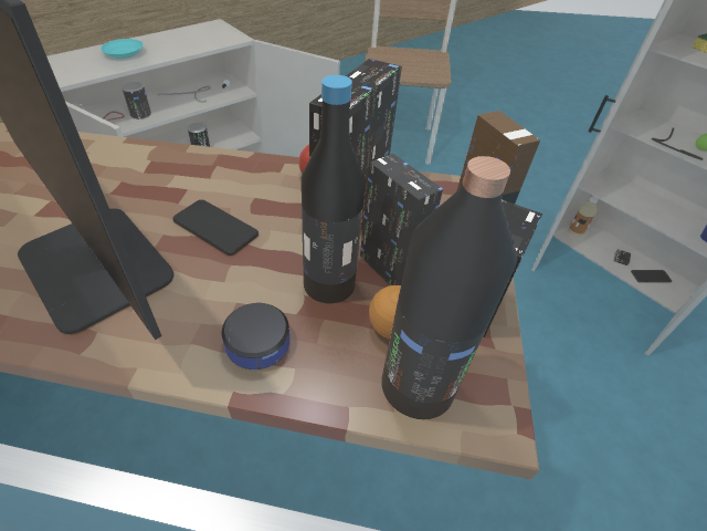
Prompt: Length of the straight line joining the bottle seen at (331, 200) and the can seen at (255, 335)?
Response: Approx. 191 mm.

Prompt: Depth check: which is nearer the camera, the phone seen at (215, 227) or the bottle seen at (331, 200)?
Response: The bottle.

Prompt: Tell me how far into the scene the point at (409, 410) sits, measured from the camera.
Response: Approx. 521 mm.

